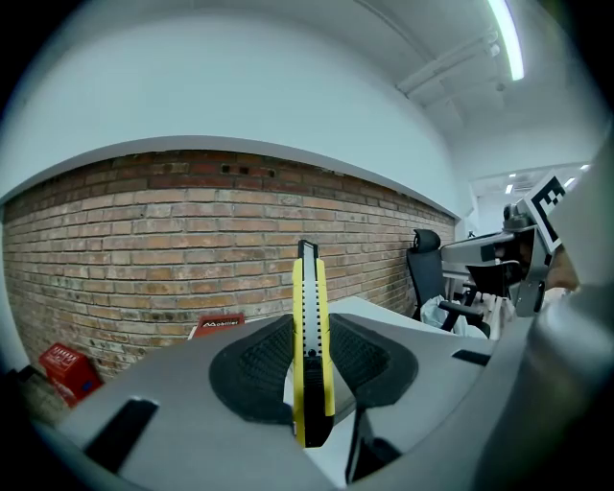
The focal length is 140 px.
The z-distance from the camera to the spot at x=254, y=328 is 0.081 m.
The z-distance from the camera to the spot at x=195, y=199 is 0.447 m.
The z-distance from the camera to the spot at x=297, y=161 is 0.576 m.
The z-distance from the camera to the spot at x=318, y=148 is 0.513 m.
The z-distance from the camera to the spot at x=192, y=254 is 0.446 m.
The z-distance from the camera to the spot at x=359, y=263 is 0.787 m.
